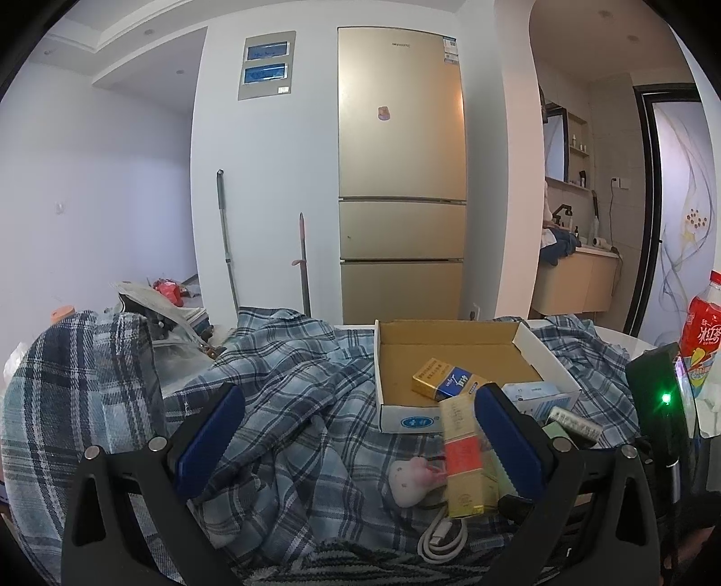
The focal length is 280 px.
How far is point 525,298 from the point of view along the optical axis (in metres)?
1.30

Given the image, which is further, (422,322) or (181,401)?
(422,322)

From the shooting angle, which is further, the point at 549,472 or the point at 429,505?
the point at 429,505

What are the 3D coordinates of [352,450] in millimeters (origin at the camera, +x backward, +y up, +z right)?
(-229, -134, -8)

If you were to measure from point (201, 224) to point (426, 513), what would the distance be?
5.876 ft

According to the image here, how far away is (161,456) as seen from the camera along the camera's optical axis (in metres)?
0.06

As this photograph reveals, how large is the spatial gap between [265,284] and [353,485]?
1.59 meters

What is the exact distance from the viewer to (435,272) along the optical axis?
3.719 feet

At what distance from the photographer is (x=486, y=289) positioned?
4.586 feet

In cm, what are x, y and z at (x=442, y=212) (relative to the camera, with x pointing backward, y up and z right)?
(-105.0, 37.0, 33.2)

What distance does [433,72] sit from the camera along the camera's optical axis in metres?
0.82

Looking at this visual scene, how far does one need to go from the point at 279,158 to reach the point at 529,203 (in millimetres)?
1361

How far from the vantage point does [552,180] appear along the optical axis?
57.23 inches

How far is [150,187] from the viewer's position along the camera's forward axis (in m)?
2.25

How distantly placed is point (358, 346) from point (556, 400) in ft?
0.94

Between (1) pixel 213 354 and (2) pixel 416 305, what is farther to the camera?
(2) pixel 416 305

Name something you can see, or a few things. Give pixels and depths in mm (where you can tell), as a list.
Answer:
- box (406, 419): 243 mm
- plaid cloth (280, 383): 297 mm
- white cable (444, 539)
- red bottle (699, 334)

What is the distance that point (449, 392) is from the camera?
0.29 metres
